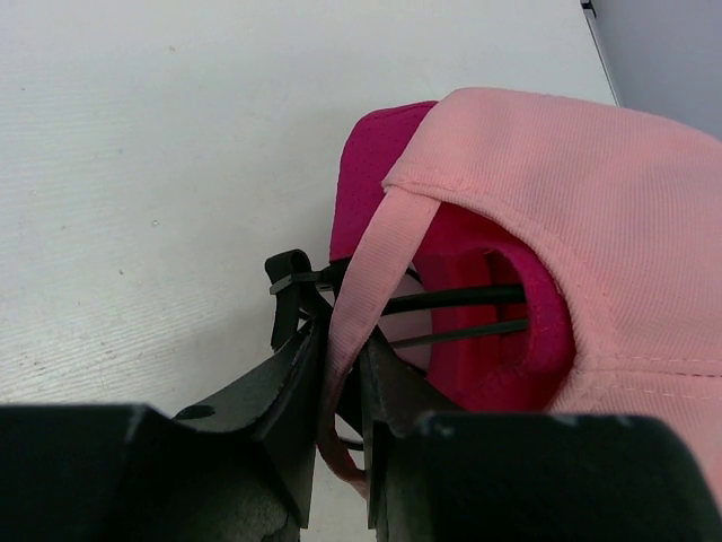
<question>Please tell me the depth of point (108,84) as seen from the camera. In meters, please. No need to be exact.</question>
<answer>0.30 meters</answer>
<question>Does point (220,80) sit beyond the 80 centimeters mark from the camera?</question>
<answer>nope</answer>
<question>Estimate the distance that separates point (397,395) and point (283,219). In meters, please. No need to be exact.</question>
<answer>0.26 meters</answer>
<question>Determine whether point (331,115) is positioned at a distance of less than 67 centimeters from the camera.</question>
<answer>yep</answer>
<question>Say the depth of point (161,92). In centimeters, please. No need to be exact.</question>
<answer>31 centimeters</answer>
